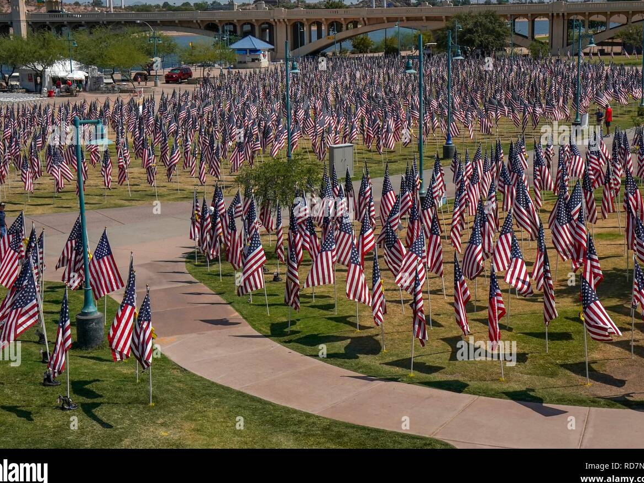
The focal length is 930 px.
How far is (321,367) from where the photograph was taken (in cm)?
1819

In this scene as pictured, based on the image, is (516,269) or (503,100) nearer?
(516,269)

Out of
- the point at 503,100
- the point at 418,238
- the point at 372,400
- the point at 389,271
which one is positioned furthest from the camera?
the point at 503,100

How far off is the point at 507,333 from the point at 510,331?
0.52 feet

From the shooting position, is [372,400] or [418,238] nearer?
[372,400]

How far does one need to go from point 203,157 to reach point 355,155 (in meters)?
10.0

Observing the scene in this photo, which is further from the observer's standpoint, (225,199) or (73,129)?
(73,129)

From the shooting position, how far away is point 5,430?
14.9m

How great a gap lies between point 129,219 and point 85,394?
16438mm

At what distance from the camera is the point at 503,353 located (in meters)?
18.3

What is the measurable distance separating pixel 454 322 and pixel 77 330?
8215 millimetres

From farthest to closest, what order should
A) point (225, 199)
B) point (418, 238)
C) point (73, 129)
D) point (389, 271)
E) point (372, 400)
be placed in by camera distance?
point (73, 129)
point (225, 199)
point (389, 271)
point (418, 238)
point (372, 400)

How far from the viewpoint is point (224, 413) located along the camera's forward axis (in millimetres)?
15785

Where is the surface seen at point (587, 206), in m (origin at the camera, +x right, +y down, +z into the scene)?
(7.77, -1.03, 27.22)

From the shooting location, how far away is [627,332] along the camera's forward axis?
1962 centimetres

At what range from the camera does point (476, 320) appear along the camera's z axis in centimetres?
2095

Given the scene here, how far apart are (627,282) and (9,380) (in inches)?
576

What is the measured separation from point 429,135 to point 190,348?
37416mm

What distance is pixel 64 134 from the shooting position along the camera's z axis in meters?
45.2

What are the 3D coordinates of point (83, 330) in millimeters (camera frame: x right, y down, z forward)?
(-4980, 1866, 19508)

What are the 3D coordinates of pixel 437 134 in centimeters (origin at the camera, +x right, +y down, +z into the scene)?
(690, -642, 5559)

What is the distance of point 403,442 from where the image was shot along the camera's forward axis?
1443 centimetres
